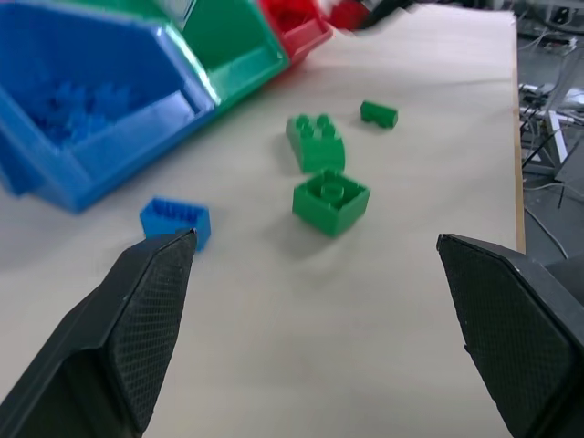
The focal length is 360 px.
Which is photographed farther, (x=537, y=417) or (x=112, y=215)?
(x=112, y=215)

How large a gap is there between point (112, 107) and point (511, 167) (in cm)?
30.7

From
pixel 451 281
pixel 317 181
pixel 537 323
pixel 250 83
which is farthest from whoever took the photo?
pixel 250 83

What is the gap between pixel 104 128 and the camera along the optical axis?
221mm

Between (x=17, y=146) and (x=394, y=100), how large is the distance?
1.000ft

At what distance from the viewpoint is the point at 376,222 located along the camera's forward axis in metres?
0.217

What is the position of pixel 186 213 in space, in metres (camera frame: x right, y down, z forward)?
(-0.056, -0.004, 0.191)

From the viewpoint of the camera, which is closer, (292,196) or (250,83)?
(292,196)

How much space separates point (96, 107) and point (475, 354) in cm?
30.0

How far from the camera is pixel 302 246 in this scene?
20.0 cm

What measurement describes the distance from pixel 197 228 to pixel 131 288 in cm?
12.2

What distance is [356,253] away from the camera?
198mm

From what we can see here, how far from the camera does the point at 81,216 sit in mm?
213

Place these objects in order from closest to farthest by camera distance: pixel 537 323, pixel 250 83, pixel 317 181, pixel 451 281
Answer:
pixel 537 323 < pixel 451 281 < pixel 317 181 < pixel 250 83

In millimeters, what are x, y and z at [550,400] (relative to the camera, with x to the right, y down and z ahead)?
(45, 31, 60)

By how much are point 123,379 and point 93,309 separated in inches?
0.51

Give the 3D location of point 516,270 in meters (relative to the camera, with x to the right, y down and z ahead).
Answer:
(0.045, 0.010, 0.071)

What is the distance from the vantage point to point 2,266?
18.3cm

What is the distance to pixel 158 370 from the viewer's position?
0.074 meters

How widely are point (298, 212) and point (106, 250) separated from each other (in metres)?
0.109

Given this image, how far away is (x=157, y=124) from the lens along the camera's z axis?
0.742 feet

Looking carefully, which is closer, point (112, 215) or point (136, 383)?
point (136, 383)

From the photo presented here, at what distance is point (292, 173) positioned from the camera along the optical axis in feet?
0.827
